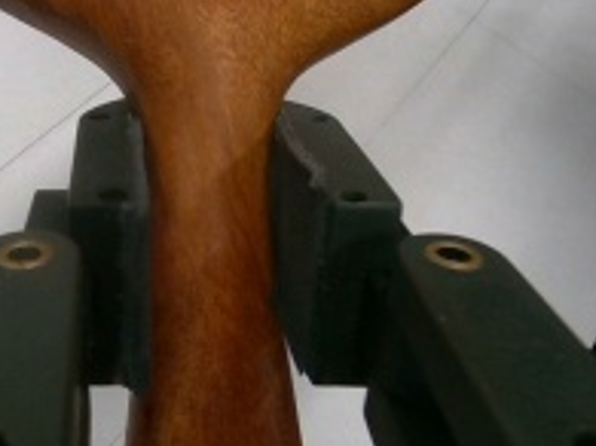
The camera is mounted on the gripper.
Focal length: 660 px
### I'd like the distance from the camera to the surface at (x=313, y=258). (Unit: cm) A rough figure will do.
That's 9 cm.

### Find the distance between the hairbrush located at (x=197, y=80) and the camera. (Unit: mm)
It's roughly 102 mm from the lens.

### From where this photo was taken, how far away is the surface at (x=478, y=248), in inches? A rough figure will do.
It's about 3 in away.

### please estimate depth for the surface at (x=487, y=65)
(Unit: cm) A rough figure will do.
It's 33 cm away.

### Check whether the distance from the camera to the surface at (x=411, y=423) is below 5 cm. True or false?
false

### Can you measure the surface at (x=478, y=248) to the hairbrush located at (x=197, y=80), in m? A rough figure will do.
I get 0.05 m.

